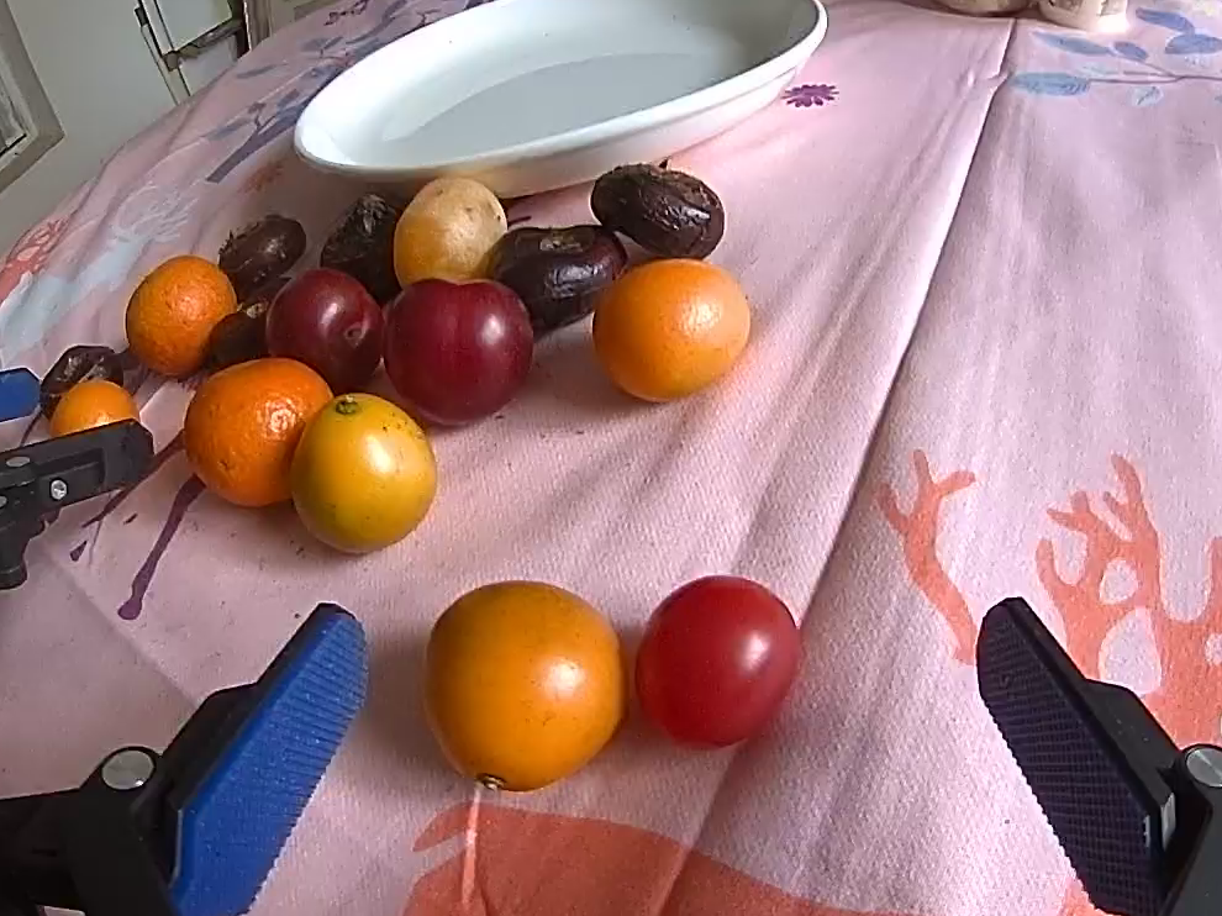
the small red tomato at (x=722, y=647) span across - 1.0 in
distance from camera to the white plate - 14.5 in
the small red tomato at (x=722, y=647) depth estimate - 4.8 in
